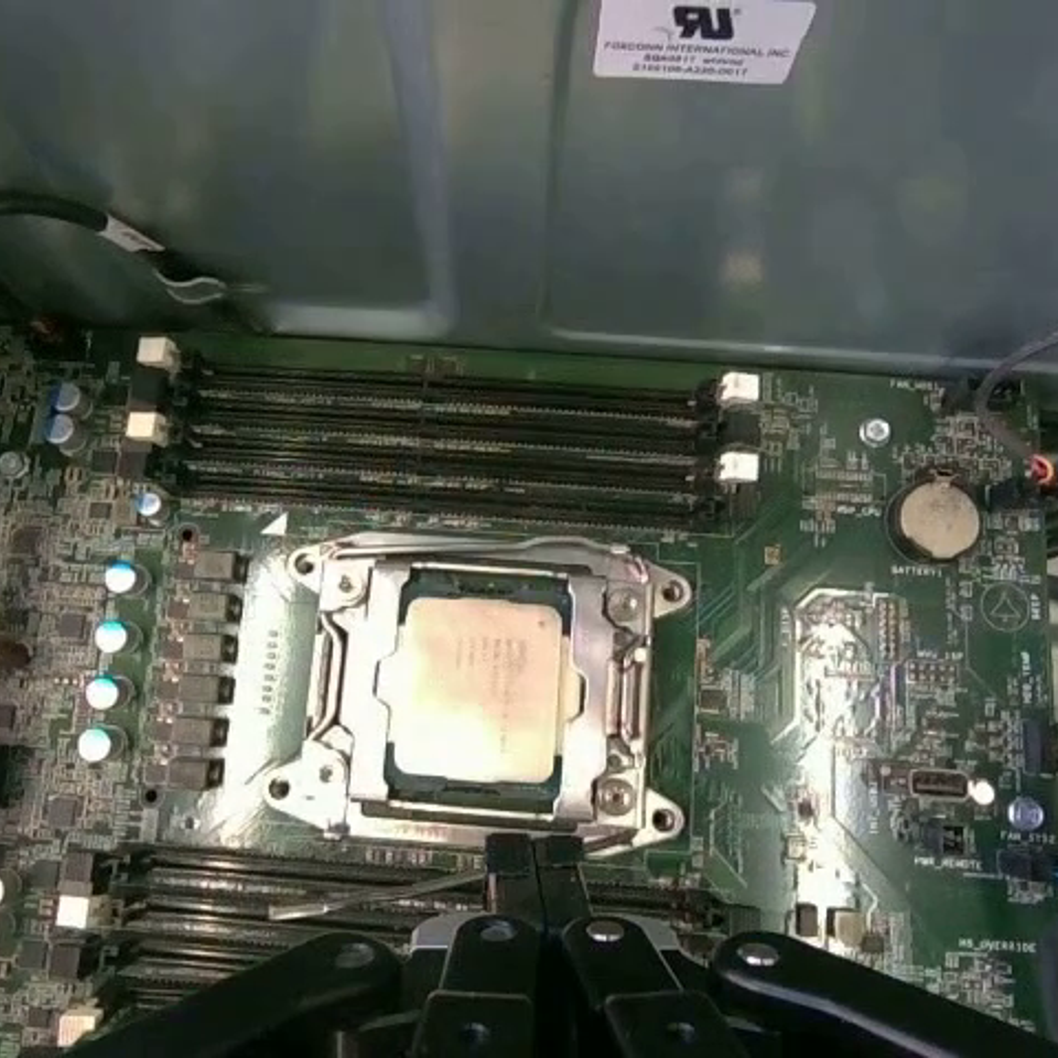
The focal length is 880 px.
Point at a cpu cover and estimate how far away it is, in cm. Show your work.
Location: (605, 706)
Endpoints: (313, 684), (648, 697)
Apparent size = sqrt((648 - 313)^2 + (697 - 684)^2) = 335 px
Real size ≈ 8.1 cm
Depth = focal length * real size / apparent size = 880 * 8.1 / 335 = 21.3 cm
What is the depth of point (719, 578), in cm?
22.3
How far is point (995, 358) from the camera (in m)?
0.223
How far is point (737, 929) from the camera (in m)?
0.198
